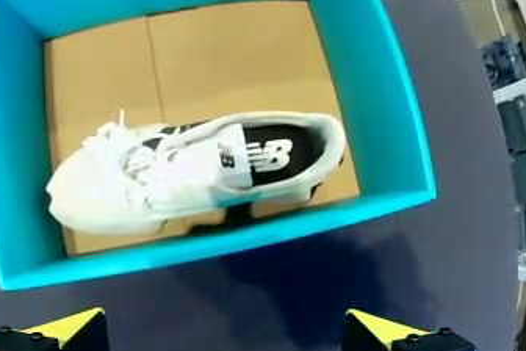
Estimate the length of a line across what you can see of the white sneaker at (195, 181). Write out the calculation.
Actual size ≈ 7.9 cm
Edge pixels: (194, 125), (197, 218)
Apparent size = sqrt((197 - 194)^2 + (218 - 125)^2) = 93 px
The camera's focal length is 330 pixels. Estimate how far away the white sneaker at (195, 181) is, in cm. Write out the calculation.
Distance = focal length * actual size / apparent size = 330 * 7.9 / 93 = 28.0 cm
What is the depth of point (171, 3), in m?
0.350
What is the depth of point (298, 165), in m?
0.319
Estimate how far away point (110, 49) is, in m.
0.358
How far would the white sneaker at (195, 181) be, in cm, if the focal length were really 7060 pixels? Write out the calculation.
Distance = focal length * actual size / apparent size = 7060 * 7.9 / 93 = 599.7 cm
